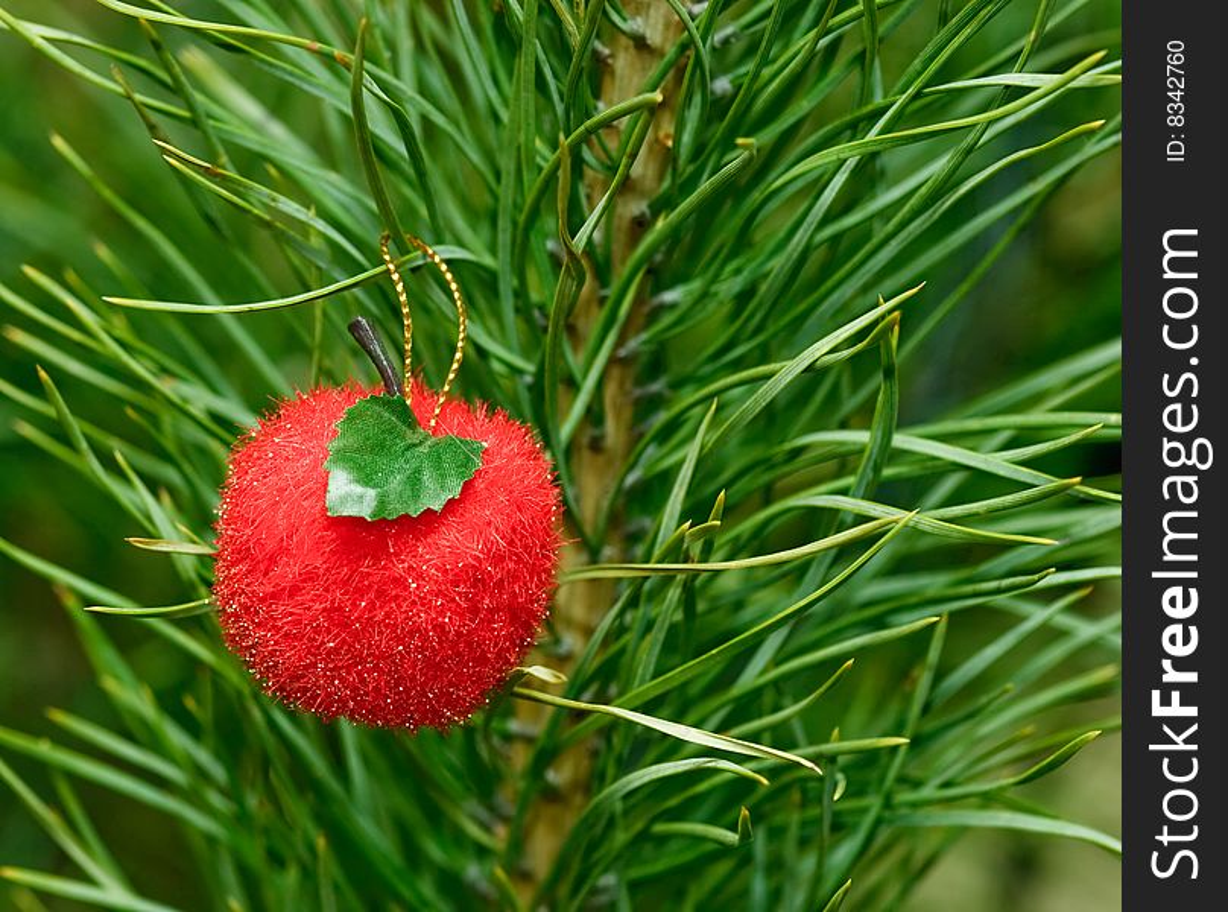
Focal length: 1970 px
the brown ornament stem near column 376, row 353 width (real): 0.2 cm.
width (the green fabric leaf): 1.8 cm.
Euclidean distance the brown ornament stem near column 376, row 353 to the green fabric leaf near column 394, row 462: 1.8 cm.
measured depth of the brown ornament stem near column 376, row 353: 23.5 cm.
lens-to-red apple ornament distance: 22.2 cm.
